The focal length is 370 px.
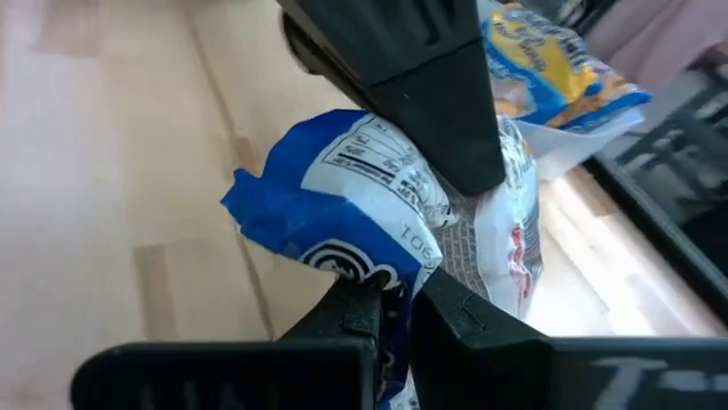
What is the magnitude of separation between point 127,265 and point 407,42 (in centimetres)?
14.0

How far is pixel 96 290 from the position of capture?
0.462 feet

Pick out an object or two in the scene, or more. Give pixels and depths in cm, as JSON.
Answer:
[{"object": "packet", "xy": [340, 211], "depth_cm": 7.7}]

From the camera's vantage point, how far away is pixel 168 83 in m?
0.225

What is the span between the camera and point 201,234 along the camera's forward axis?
0.173 m

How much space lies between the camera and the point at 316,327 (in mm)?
62

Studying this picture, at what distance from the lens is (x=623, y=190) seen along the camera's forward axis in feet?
1.167

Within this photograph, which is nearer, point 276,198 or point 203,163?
point 276,198

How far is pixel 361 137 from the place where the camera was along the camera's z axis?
0.086 m

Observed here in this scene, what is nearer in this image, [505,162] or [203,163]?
[505,162]

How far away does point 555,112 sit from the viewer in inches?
10.15

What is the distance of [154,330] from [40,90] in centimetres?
14.3

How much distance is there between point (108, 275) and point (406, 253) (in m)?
0.130

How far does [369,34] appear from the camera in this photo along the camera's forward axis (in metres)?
0.081

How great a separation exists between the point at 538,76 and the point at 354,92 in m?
0.217

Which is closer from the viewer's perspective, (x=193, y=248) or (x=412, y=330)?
(x=412, y=330)

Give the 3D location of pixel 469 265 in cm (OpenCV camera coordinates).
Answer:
(3.3, 1.9, 11.1)

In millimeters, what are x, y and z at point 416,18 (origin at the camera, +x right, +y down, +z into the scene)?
(12, -41, 81)
